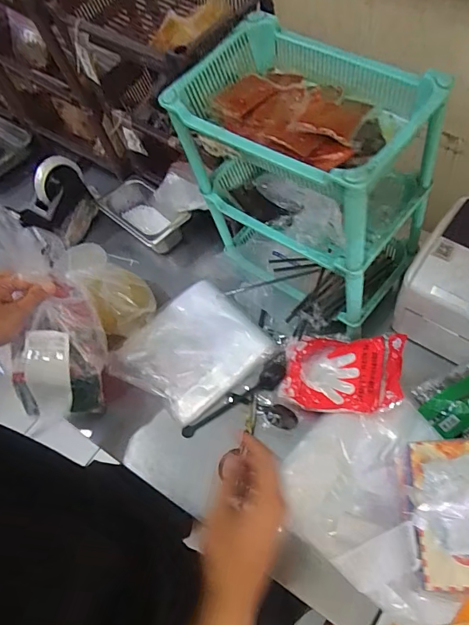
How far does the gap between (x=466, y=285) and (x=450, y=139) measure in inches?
20.82

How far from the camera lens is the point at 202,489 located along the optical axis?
2.042 ft

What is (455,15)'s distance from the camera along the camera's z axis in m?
0.804

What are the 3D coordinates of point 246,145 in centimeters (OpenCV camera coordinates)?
(2.6, -18.2, 53.4)

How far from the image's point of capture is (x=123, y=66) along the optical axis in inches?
36.49

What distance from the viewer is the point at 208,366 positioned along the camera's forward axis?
0.701 m

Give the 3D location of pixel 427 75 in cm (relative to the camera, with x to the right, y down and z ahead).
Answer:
(22.7, -25.5, 49.3)

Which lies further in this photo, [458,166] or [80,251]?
[458,166]

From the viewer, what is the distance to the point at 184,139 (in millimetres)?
642

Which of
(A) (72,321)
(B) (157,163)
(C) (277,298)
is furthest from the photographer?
(B) (157,163)

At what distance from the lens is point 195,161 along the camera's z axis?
2.183 feet

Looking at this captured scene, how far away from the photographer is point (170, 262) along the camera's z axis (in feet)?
2.955

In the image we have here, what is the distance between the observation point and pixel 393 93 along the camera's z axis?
1.785ft

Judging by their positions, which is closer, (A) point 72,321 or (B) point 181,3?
(A) point 72,321

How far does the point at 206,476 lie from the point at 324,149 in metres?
0.497

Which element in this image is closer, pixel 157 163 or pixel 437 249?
pixel 437 249

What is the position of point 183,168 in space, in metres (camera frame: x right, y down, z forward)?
(-0.072, -0.230, 0.813)

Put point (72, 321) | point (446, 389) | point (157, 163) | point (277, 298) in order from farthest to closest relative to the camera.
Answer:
point (157, 163)
point (277, 298)
point (72, 321)
point (446, 389)

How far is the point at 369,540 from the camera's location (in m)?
0.453

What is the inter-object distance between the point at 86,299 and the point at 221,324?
0.219 m

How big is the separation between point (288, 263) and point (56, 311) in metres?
0.382

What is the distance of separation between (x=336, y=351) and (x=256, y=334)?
0.145m
